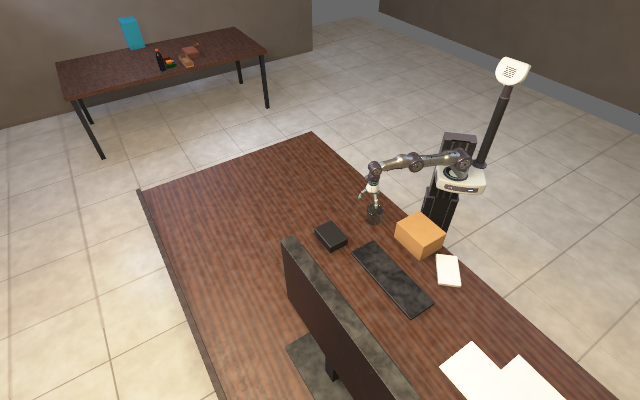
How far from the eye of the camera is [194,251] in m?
2.07

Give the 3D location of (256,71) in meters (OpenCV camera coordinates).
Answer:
(-1.071, -2.166, 5.949)

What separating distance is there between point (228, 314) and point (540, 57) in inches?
247.01

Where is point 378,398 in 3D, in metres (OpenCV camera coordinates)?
(0.179, 0.607, 1.079)

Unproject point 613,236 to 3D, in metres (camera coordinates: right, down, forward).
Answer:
(2.742, 0.341, 3.297)

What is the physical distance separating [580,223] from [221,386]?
3554mm

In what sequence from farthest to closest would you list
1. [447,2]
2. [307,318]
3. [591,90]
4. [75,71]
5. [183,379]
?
[447,2]
[591,90]
[75,71]
[183,379]
[307,318]

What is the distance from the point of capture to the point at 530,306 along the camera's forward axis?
2.79 meters

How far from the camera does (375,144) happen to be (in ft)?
14.41

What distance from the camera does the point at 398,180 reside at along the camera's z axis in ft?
12.78

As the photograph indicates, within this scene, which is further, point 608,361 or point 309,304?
point 608,361

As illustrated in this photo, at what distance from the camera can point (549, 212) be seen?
11.569 ft

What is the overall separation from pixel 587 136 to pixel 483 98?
1.41 meters

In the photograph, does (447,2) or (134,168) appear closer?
(134,168)

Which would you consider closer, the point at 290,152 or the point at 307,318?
the point at 307,318

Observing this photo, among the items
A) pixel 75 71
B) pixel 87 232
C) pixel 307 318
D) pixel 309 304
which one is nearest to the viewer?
pixel 309 304

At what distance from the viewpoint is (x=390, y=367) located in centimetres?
101.7

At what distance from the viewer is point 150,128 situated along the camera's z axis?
4.69 metres

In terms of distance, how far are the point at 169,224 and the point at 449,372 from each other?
176.7cm

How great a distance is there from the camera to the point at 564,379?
154.5 cm

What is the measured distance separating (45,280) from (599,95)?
7144 mm

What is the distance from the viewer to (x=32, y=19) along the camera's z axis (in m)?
4.23

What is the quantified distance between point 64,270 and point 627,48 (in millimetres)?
7041
